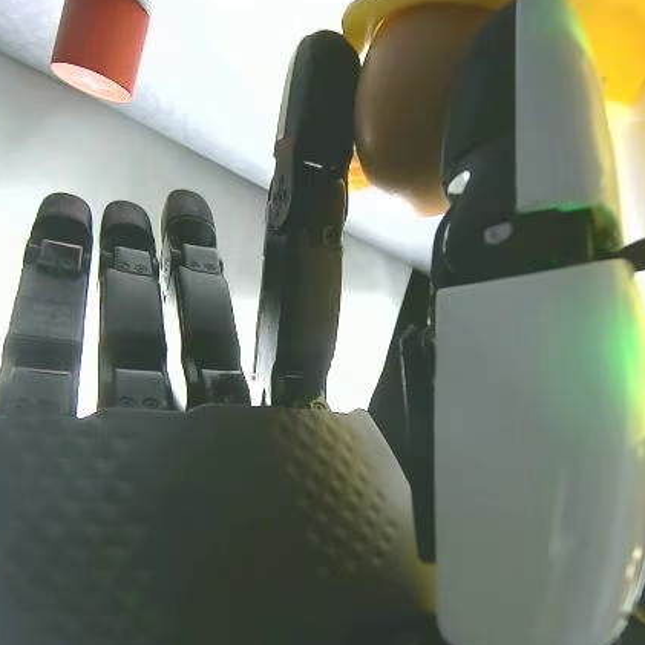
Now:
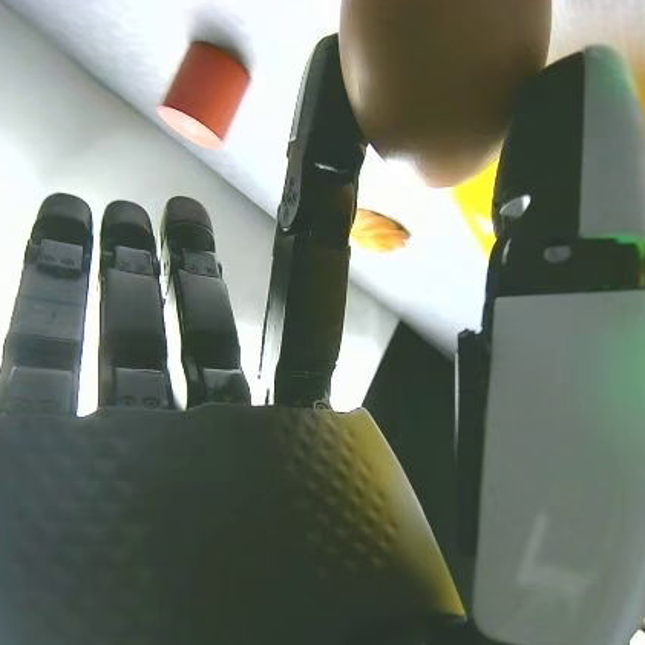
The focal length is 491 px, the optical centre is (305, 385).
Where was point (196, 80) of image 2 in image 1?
[88, 27]
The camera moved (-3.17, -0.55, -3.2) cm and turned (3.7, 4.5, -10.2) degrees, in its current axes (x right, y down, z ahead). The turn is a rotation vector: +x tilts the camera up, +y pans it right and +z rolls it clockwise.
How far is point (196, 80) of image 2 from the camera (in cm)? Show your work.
In image 1: (88, 27)
Lens distortion: too large to triangulate
Depth ≈ 26.1 cm
